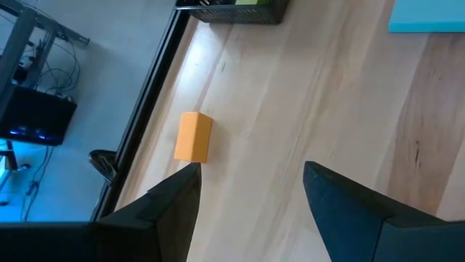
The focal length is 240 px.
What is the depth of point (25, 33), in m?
2.44
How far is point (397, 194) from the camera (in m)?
0.19
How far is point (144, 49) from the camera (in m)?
2.15
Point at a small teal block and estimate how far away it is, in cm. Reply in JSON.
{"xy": [420, 15], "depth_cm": 20.0}
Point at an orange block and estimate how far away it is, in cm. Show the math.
Position in the image: (191, 151)
Edges: (178, 134), (209, 139)
Apparent size = sqrt((209 - 178)**2 + (139 - 134)**2) = 31 px
Actual size ~ 3.9 cm
Distance = focal length * actual size / apparent size = 240 * 3.9 / 31 = 30.2 cm
